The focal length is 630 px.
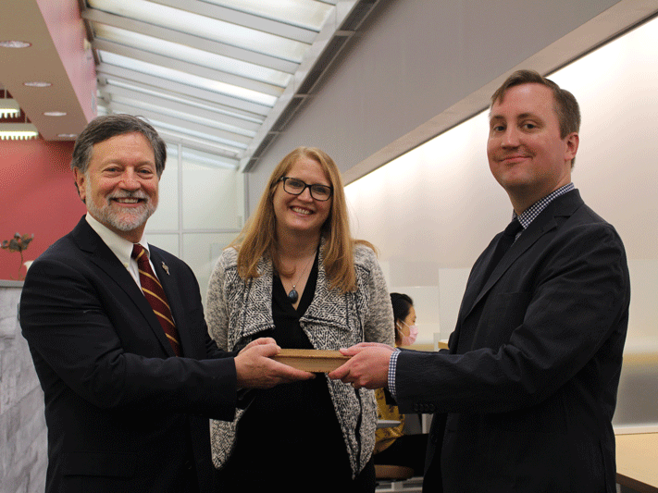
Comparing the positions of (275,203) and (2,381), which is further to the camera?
(2,381)

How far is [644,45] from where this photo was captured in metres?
3.13

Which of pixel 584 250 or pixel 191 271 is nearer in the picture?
pixel 584 250

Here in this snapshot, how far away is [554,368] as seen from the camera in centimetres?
130

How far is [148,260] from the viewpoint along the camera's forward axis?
170 centimetres

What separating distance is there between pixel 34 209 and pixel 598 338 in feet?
31.3

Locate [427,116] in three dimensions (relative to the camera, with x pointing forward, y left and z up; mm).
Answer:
(4570, -714, 949)

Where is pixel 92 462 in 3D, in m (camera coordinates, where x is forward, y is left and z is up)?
(1.39, 0.52, -0.48)

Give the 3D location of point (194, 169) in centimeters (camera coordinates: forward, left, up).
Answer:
(1333, 285, 163)

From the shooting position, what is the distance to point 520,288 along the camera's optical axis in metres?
1.42

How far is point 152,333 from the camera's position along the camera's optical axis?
1529 millimetres

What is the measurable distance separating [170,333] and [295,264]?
24.7 inches

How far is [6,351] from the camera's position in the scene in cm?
327

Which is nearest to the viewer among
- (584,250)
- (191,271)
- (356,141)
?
(584,250)

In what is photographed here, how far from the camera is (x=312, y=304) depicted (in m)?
2.00

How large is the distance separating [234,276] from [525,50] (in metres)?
2.05

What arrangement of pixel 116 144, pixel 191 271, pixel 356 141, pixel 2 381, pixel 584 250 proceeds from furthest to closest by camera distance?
pixel 356 141 → pixel 2 381 → pixel 191 271 → pixel 116 144 → pixel 584 250

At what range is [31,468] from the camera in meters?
3.69

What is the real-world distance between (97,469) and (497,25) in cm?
304

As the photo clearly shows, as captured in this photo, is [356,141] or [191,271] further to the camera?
[356,141]

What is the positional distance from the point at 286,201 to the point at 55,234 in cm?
836

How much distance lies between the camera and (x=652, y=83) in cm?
315

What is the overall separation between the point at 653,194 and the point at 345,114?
401cm
